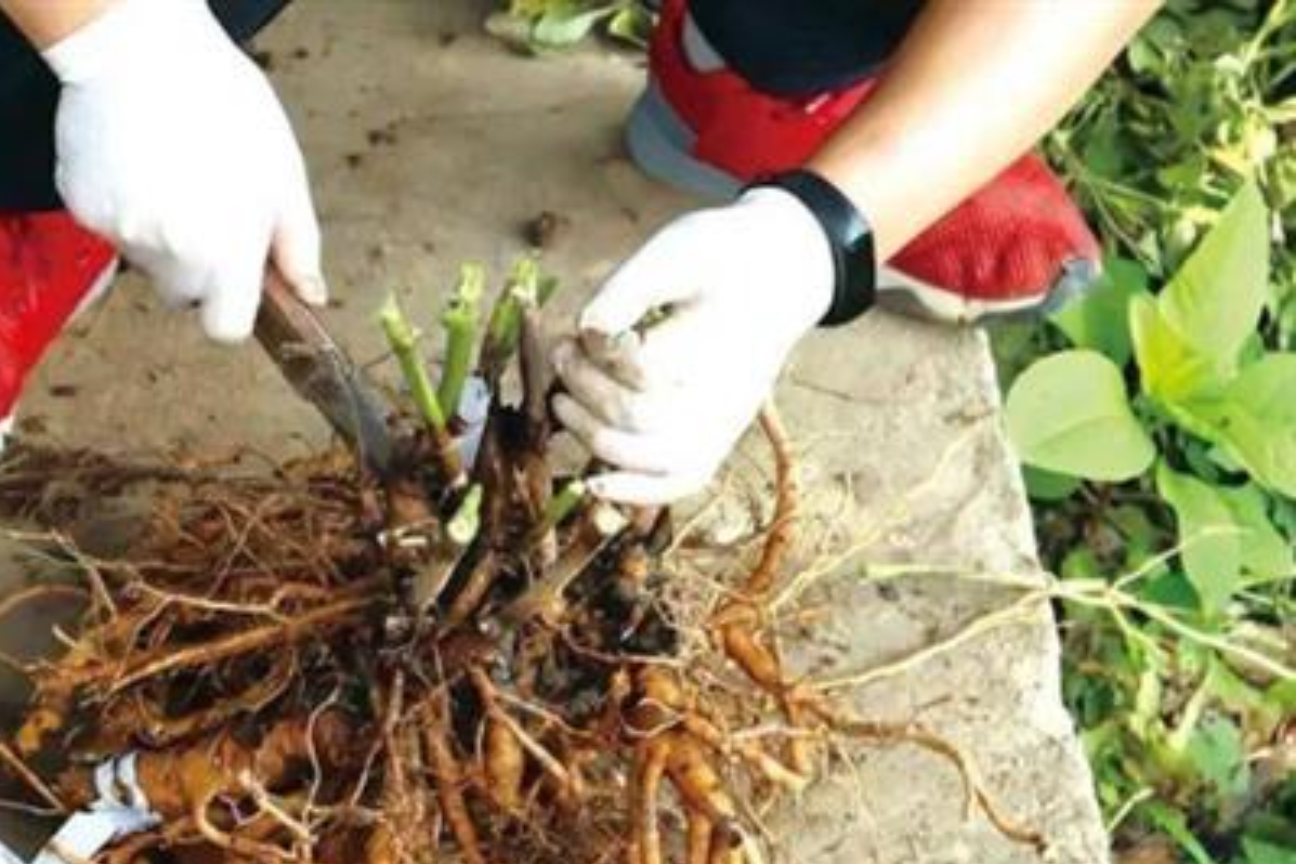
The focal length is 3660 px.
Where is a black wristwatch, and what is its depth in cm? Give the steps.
Pixel: (839, 241)
Endpoints: (803, 173), (868, 306)
Span in the image = √((868 - 803)² + (306 - 173)²) = 148 px
Physical span ≈ 6.7 cm
Depth = focal length · physical span / span in the image = 3660 · 6.7 / 148 = 165.7 cm
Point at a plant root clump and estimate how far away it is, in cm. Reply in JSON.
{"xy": [456, 764], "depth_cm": 173.3}
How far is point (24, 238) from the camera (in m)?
1.957
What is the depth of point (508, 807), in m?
1.737
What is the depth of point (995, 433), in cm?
195.7
